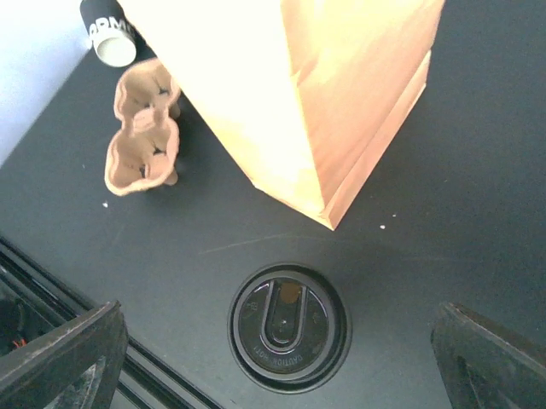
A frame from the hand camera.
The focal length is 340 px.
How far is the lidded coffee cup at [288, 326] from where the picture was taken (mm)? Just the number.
222
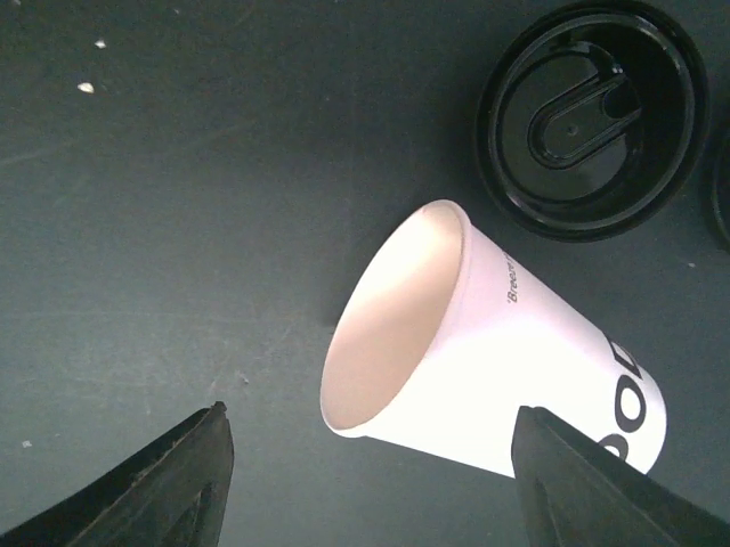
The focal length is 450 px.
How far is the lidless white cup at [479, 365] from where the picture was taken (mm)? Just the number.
122
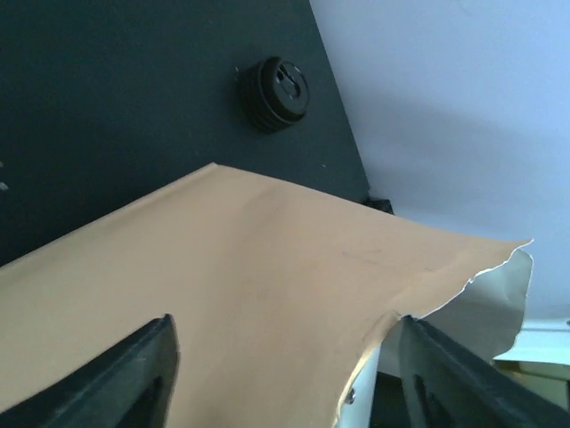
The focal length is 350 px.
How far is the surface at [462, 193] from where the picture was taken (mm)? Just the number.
602
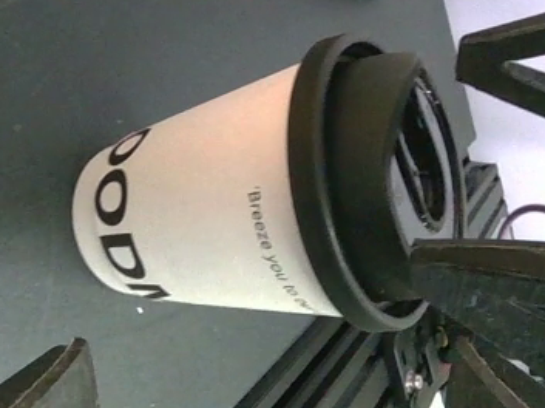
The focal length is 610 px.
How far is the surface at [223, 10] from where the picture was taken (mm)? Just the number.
312
